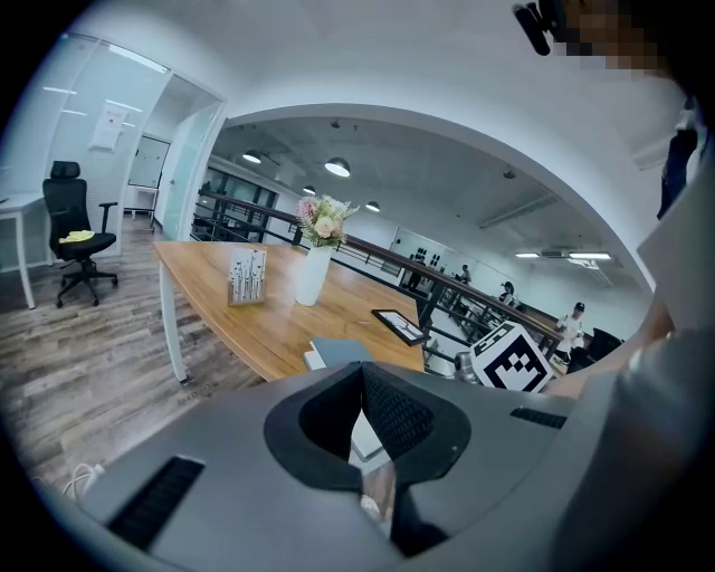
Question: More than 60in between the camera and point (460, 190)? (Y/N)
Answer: Y

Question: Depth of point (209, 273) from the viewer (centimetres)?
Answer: 41.7cm

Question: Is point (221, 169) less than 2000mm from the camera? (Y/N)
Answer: N

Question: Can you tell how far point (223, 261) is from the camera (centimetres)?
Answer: 52.8cm

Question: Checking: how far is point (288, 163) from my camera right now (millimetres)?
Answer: 4632mm

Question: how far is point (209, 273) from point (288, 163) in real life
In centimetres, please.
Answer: 605.3cm

